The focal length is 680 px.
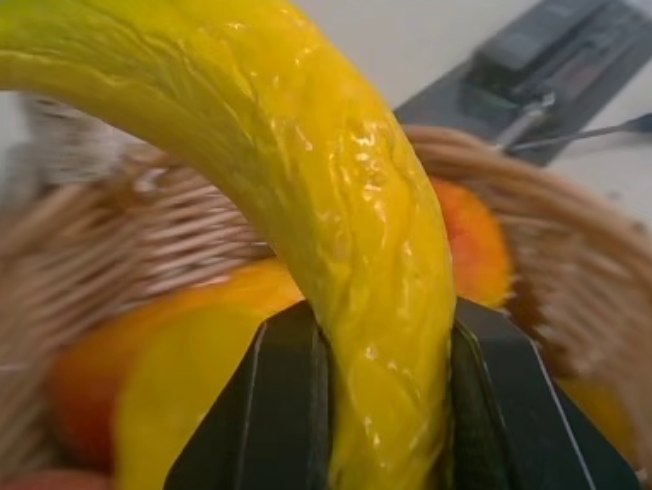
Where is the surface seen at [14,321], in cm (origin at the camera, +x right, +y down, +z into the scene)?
(-8.0, 2.0, 17.2)

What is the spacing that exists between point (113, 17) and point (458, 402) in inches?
2.78

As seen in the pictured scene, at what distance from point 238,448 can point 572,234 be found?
0.562 ft

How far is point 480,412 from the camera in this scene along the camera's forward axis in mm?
67

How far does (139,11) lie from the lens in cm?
9.5

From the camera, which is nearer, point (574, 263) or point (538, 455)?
point (538, 455)

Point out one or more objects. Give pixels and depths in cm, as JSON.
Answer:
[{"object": "banana", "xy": [301, 180], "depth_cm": 8.3}]

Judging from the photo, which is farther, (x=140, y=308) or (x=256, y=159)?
(x=140, y=308)

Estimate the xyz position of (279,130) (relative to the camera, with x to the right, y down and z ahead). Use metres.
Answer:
(-0.006, -0.014, 0.086)

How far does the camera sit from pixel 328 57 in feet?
0.300

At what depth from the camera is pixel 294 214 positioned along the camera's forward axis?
0.274ft

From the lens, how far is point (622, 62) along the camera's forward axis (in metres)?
0.469

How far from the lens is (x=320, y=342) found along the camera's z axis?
0.256 ft

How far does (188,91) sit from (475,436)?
0.190ft

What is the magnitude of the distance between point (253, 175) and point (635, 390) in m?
0.154

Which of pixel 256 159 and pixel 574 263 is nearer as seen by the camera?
pixel 256 159

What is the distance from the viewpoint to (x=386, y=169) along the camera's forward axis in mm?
85

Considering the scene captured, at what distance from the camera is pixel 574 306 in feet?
0.685
